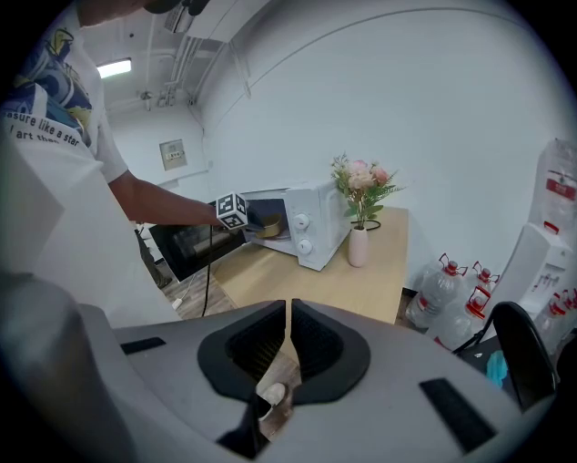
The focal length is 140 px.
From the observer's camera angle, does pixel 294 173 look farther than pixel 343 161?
Yes

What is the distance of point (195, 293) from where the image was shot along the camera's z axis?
1.34 metres

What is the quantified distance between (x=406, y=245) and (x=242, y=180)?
1.93m

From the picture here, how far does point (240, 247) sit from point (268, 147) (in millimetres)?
1149

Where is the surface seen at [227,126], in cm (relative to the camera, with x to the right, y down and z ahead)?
(-89.3, -152.7, 161.3)

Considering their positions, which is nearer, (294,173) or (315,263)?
(315,263)

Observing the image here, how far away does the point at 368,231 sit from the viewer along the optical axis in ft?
1.87

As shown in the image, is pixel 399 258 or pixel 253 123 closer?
pixel 399 258

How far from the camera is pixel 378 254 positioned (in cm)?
41.7

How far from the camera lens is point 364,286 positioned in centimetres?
32.1

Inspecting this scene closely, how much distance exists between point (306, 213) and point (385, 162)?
0.78 meters

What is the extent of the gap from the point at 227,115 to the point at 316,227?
2.23 m

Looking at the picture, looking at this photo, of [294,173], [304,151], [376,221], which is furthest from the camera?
[294,173]

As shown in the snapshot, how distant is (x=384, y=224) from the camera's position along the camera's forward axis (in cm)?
59.1

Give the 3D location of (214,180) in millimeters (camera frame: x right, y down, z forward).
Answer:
(-1458, -992, 2426)

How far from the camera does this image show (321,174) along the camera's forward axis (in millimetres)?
1044

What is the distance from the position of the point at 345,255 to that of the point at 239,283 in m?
0.36

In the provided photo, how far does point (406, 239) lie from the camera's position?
45.3 centimetres

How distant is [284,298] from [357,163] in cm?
41.0

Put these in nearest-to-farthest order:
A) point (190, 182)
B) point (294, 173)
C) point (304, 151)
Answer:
1. point (304, 151)
2. point (294, 173)
3. point (190, 182)

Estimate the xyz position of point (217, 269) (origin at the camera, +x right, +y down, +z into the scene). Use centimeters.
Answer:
(-28.4, 15.3, 51.0)

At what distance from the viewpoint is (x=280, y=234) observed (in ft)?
1.89

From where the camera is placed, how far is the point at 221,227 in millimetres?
423
